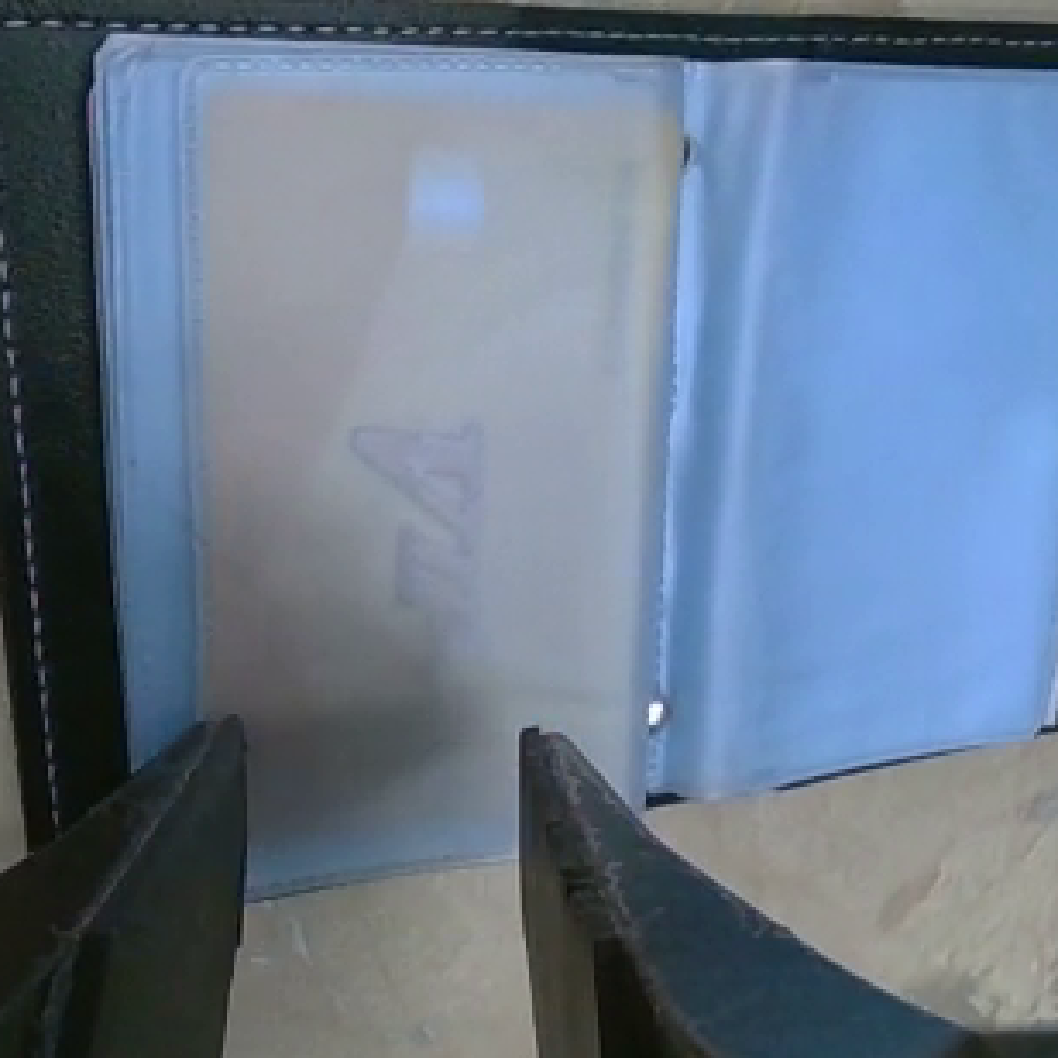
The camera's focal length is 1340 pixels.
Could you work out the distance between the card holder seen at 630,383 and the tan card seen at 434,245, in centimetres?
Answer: About 3.0 centimetres, straight-line.
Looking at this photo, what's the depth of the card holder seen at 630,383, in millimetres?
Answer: 162 millimetres, roughly.
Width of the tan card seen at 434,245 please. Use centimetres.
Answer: The tan card seen at 434,245: about 5.7 centimetres.
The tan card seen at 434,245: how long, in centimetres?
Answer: Estimated 9.6 centimetres.
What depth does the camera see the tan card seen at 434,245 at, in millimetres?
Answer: 149 millimetres or so.
